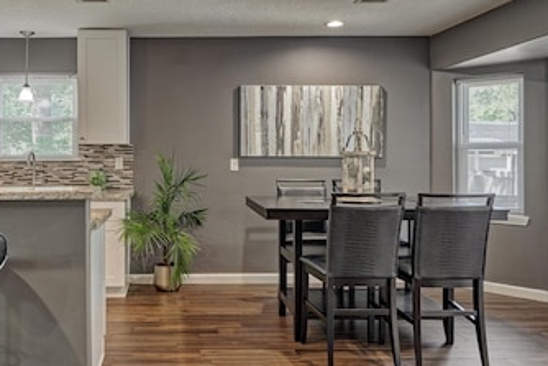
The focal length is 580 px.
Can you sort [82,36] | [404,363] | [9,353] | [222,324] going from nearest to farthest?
[9,353], [404,363], [222,324], [82,36]

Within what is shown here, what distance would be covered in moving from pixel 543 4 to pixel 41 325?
3.64 m

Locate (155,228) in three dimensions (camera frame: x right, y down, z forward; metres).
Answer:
(-1.03, 0.39, 4.92)

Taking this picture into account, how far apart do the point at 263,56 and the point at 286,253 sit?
2.15m

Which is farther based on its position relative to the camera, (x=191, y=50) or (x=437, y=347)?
(x=191, y=50)

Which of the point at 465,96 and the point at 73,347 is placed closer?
the point at 73,347

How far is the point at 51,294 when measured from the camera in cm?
268

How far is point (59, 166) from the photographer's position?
17.3ft

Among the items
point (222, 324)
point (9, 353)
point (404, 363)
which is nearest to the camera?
point (9, 353)

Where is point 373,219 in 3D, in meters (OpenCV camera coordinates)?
(0.54, 0.20, 3.25)

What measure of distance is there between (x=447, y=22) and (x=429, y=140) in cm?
115

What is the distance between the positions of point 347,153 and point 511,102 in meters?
2.09

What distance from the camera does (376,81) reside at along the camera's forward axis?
5547 millimetres

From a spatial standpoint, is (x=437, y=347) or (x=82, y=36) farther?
(x=82, y=36)

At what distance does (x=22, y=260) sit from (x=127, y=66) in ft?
9.10

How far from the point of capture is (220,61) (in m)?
5.38

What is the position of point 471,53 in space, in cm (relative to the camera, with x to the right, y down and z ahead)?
(160, -107, 487)

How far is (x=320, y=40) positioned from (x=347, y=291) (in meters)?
2.43

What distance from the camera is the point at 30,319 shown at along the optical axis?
8.75ft

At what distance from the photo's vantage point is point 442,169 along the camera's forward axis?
18.1ft

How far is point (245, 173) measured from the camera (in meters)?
5.44

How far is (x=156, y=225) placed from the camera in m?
5.00

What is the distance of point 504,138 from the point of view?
5199mm
